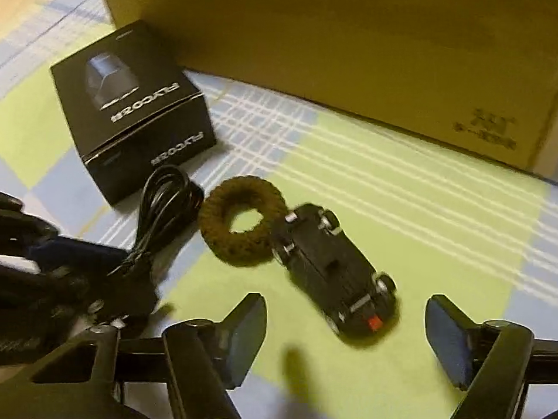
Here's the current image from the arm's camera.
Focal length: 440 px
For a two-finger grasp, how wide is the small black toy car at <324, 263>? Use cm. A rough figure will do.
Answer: 3 centimeters
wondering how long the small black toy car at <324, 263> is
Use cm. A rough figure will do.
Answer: 7 centimeters
